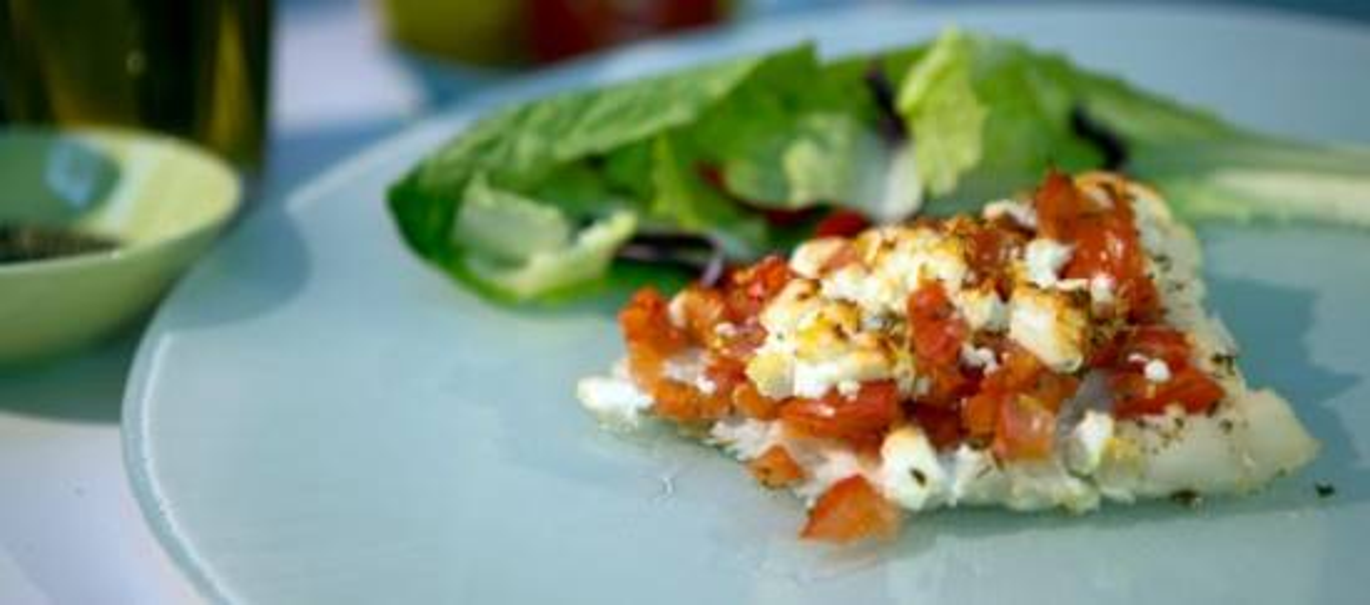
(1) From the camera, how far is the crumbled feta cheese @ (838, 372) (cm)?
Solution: 41.6
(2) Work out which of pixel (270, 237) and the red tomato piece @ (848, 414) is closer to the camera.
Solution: red tomato piece @ (848, 414)
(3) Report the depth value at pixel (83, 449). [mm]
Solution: 462
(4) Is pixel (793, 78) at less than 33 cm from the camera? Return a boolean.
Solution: False
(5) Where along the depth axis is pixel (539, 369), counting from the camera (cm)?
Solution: 46.7
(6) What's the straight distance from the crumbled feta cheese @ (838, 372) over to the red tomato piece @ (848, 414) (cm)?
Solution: 0.7
